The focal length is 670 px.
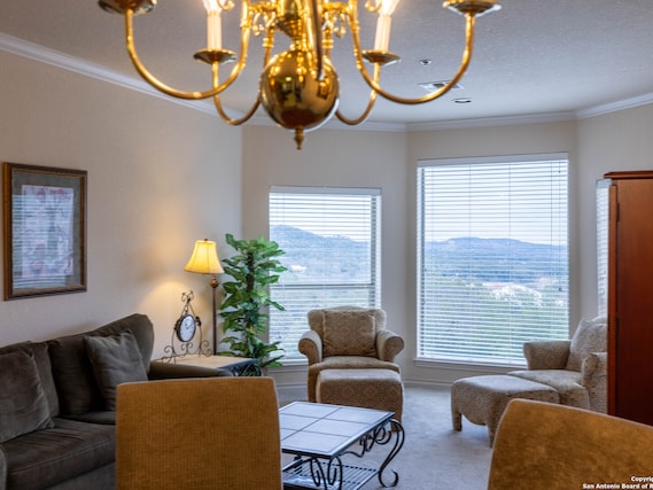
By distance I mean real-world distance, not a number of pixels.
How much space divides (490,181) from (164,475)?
17.3 feet

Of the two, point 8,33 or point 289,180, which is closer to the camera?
point 8,33

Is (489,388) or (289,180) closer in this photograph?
(489,388)

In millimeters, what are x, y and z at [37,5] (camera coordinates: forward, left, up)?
(3325, 1454, 1206)

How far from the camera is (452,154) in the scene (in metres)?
6.71

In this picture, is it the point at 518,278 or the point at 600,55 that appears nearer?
the point at 600,55

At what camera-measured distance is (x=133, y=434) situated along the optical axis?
76.8 inches

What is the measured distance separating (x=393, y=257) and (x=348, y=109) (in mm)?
1652

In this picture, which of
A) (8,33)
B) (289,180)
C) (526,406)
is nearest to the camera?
(526,406)

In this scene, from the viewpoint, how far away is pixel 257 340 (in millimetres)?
5863

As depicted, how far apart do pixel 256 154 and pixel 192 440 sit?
4745mm

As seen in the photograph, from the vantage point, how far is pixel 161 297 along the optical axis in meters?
5.28

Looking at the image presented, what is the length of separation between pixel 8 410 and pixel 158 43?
2.23m

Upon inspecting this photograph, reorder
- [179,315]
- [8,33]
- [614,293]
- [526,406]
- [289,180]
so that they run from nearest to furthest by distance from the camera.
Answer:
[526,406], [614,293], [8,33], [179,315], [289,180]

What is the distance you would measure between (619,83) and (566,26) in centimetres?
160

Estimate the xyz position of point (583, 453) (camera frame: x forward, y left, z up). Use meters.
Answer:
(1.70, -0.65, -0.53)

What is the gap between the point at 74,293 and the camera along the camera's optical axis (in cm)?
444

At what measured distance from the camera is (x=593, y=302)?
605 cm

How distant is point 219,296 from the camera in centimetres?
607

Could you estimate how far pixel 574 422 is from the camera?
5.68 ft

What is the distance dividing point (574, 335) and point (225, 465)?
4449 mm

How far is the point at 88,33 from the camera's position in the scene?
12.5 feet

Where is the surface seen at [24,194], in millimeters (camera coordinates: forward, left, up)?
(4047, 1848, 309)
